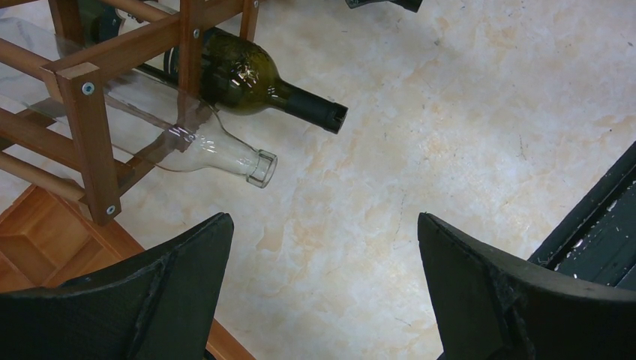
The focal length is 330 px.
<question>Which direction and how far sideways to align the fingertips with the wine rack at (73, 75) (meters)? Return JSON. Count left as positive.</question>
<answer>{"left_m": 0.133}</answer>
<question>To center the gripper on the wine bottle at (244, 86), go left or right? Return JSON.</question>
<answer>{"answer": "left"}</answer>
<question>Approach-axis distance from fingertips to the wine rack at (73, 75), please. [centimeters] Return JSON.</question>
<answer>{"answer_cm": 7.1}</answer>
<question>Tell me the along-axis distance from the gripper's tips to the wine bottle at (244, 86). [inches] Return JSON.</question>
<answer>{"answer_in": 7.4}</answer>
